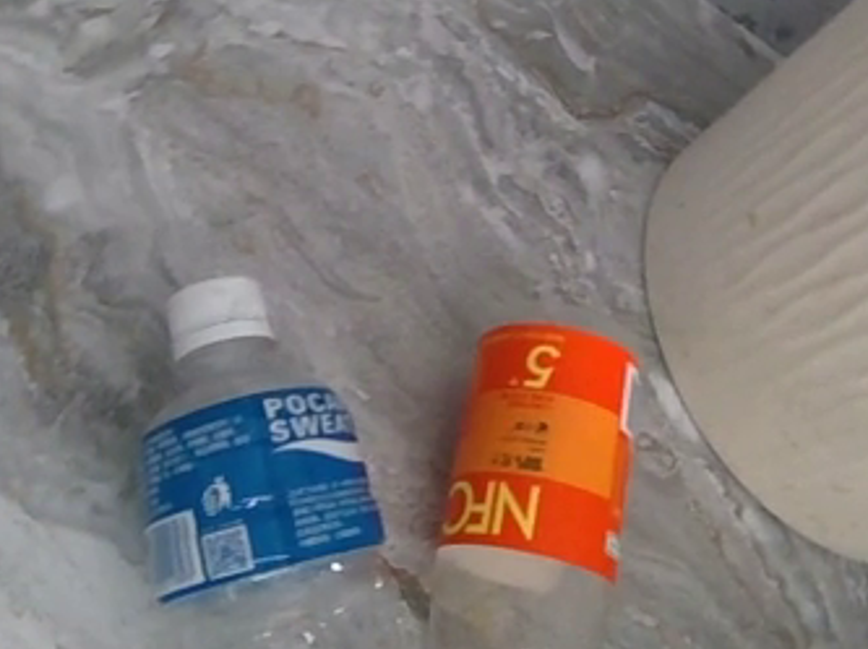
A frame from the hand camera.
Q: Which is horizontally closer to the right edge of the image, the orange-label bottle at column 540, row 462 or the blue-labelled bottle at column 298, row 647?
A: the orange-label bottle
Q: If the blue-labelled bottle at column 298, row 647 were nudged toward the picture's centre line, which way would it travel, right or left?
A: right
